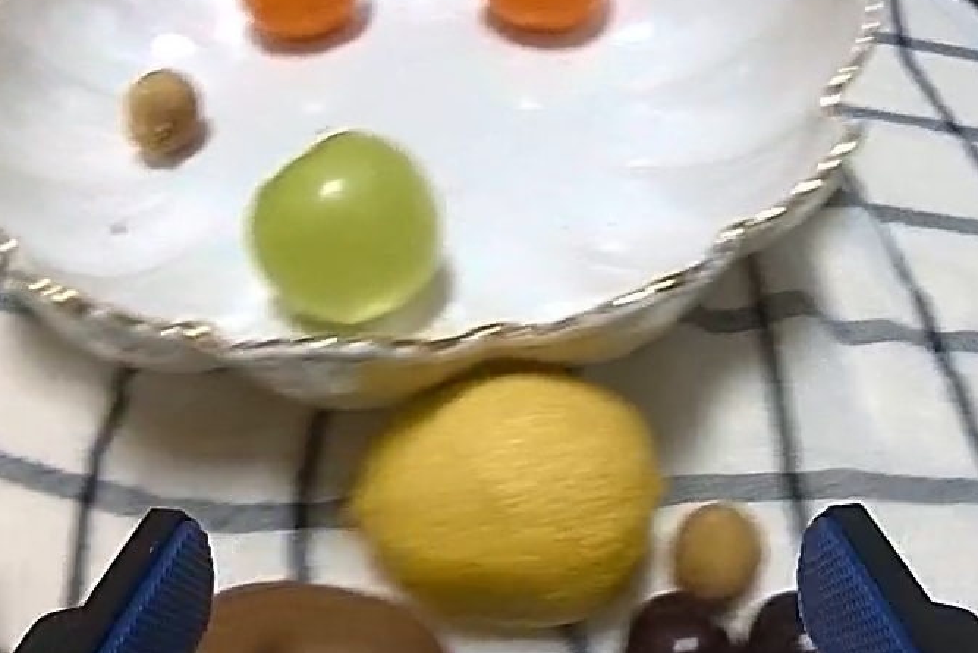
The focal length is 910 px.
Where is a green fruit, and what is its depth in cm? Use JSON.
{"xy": [346, 225], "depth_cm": 21.2}
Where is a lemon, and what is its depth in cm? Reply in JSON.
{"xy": [502, 496], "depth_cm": 16.5}
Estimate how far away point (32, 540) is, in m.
0.20
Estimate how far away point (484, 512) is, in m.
0.17
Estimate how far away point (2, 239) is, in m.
0.19
